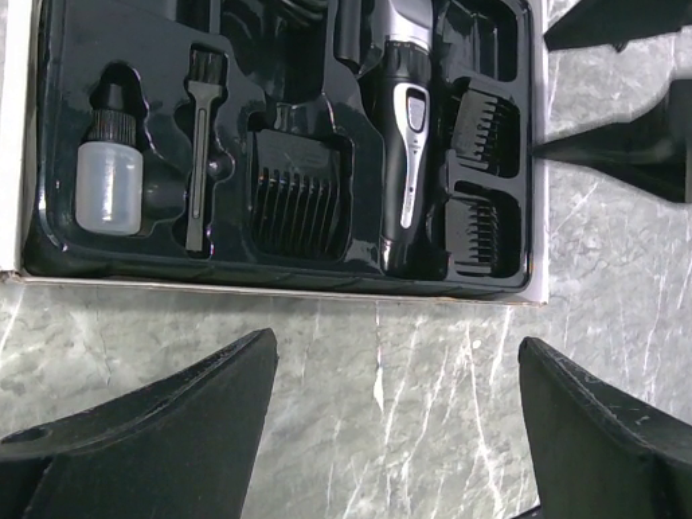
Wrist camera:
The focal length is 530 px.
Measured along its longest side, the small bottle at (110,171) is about 5.4 cm.
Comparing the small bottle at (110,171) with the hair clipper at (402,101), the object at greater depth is the hair clipper.
